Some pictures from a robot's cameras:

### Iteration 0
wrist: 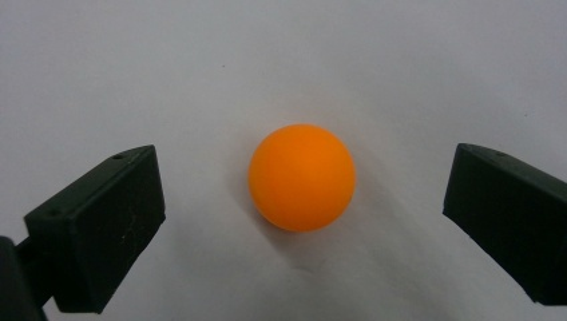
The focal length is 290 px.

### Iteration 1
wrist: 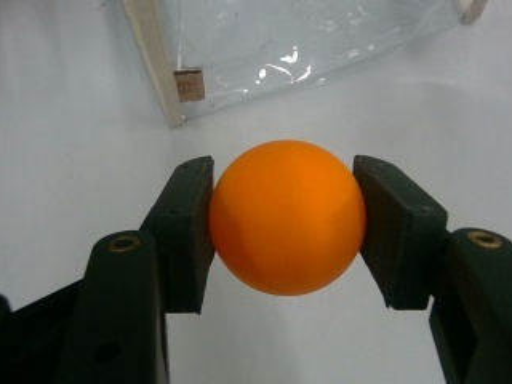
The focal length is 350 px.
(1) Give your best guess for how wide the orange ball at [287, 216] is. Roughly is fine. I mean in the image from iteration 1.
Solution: 41 mm
